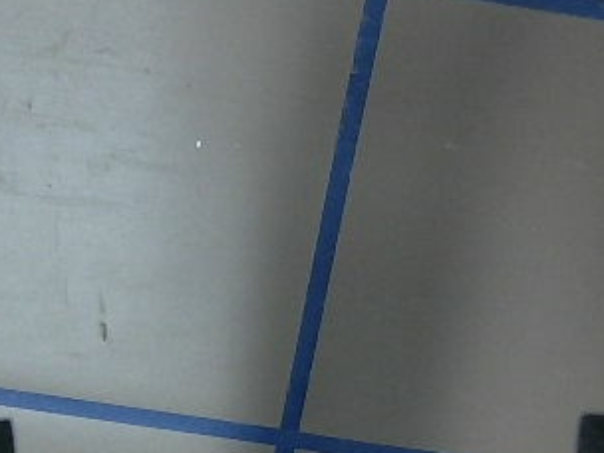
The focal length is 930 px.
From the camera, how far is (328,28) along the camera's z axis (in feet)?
1.40

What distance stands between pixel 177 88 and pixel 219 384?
6.03 inches

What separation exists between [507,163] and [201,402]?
19.4 centimetres

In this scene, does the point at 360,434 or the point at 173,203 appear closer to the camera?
the point at 173,203

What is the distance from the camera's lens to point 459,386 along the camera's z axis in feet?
1.59

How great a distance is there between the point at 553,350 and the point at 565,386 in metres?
0.02

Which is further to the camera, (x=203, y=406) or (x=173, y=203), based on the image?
(x=203, y=406)

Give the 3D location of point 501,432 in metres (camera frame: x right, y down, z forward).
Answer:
(0.103, 0.106, 0.493)

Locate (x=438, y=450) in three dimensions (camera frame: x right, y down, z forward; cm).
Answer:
(7.0, 11.7, 49.4)

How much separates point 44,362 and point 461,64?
0.25 metres

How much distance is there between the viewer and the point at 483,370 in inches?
19.00

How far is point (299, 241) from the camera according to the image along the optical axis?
17.96 inches

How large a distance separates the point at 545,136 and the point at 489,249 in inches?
2.38

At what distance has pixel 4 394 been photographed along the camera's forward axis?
18.48 inches

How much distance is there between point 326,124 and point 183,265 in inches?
3.87

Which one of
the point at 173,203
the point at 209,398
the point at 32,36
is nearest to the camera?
the point at 32,36

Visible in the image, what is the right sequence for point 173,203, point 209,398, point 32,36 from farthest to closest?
point 209,398 > point 173,203 > point 32,36

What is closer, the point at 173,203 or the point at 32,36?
the point at 32,36

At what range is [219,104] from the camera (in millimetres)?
435

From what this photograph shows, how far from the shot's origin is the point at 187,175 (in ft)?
1.45

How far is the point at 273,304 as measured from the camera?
46.5 cm

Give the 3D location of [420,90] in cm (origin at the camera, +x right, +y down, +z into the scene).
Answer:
(5.5, -6.4, 43.9)

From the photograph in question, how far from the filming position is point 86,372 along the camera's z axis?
0.47 m
